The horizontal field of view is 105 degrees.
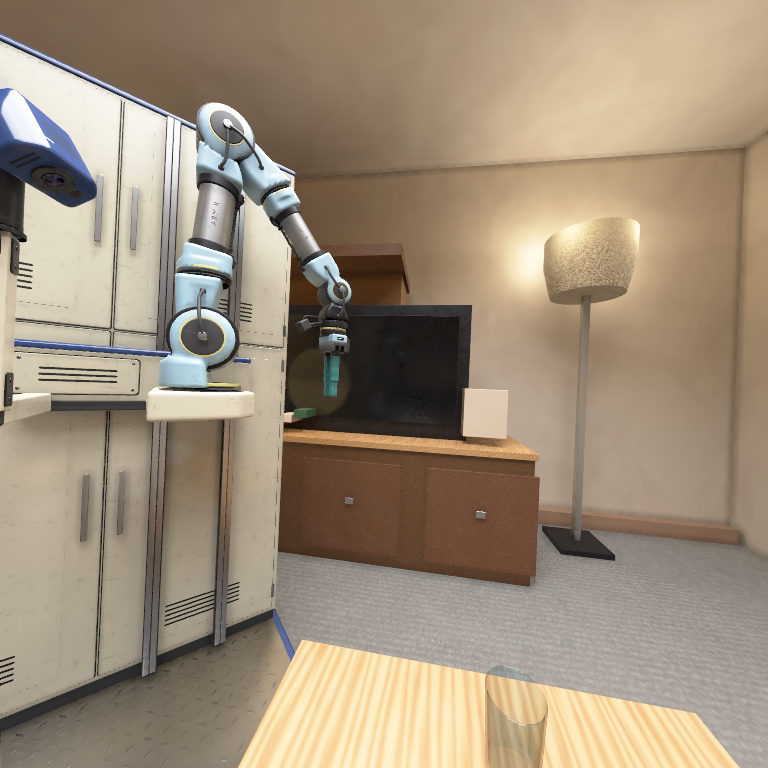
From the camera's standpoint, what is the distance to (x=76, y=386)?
561mm

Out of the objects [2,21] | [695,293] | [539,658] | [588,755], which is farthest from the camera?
[695,293]

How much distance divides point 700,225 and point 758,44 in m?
0.817

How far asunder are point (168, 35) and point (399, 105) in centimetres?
110.8

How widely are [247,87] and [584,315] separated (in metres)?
2.201

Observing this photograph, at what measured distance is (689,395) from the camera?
1834mm

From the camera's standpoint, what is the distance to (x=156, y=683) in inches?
25.90

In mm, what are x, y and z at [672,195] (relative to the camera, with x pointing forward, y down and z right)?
(1858, -1193, 1826)

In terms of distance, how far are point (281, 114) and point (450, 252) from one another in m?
1.296

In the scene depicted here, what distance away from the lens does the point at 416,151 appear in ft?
6.365

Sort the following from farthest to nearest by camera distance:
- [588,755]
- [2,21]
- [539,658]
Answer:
1. [2,21]
2. [539,658]
3. [588,755]

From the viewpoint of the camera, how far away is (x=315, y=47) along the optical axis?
136.2cm

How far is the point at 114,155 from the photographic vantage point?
2.047ft

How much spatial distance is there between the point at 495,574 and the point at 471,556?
0.126 metres

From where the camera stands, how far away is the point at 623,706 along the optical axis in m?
0.427

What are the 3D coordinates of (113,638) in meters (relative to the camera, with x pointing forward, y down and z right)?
(0.642, 0.556, -0.591)

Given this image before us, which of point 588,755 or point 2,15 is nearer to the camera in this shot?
point 588,755

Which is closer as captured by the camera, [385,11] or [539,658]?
[539,658]

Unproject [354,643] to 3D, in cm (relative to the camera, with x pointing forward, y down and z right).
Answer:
(96.2, 85.0, -9.7)

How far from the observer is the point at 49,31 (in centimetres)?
134.4

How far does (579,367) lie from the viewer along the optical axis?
1656 mm

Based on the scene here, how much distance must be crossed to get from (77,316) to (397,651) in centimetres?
124.5
